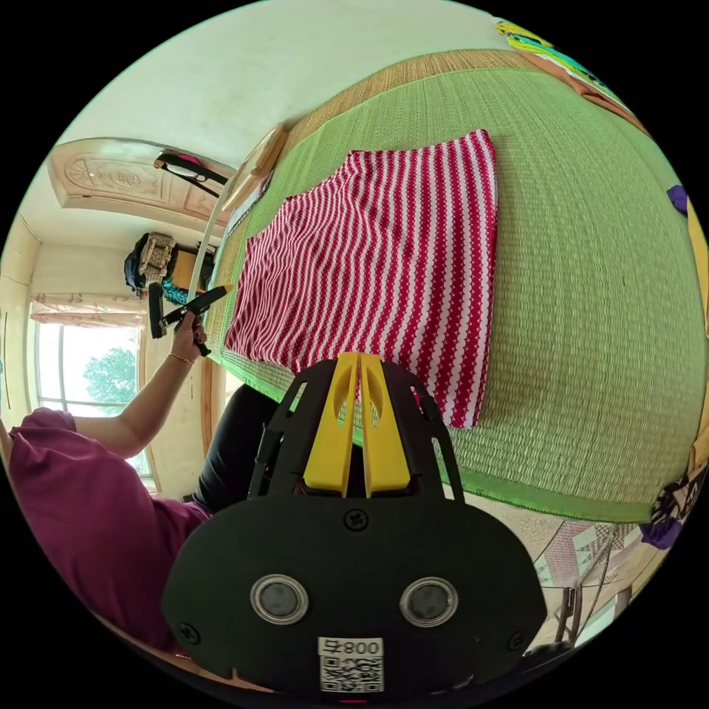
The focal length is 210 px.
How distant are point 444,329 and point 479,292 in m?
0.046

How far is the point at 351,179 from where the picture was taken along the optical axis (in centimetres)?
24.7

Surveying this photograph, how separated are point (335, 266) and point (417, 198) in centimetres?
13.7

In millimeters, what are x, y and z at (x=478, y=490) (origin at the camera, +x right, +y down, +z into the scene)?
(104, 112, 142)

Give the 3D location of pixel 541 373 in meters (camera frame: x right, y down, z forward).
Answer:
(0.143, 0.009, 0.124)

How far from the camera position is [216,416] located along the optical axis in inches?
101.12

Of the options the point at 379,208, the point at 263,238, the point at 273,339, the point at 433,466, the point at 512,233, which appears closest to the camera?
the point at 433,466

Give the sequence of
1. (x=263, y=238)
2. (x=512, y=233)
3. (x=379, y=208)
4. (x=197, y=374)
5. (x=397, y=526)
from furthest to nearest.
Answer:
(x=197, y=374)
(x=263, y=238)
(x=379, y=208)
(x=512, y=233)
(x=397, y=526)

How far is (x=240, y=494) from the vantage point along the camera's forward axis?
366 millimetres

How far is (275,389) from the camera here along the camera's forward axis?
332 mm

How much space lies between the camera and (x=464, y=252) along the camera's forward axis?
164mm

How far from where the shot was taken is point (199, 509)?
34.8 cm

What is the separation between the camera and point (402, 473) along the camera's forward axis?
0.206 feet

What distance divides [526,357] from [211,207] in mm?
2132

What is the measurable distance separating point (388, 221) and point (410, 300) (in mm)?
114

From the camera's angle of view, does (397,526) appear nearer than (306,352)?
Yes

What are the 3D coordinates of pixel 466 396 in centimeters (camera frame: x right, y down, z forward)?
(8.6, 2.8, 15.1)

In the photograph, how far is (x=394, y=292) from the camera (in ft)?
0.668

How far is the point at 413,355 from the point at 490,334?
0.067 m

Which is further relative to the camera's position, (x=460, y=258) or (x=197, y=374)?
(x=197, y=374)

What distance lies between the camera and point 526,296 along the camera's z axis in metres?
0.133

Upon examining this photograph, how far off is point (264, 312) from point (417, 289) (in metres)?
0.316

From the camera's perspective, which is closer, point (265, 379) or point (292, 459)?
point (292, 459)
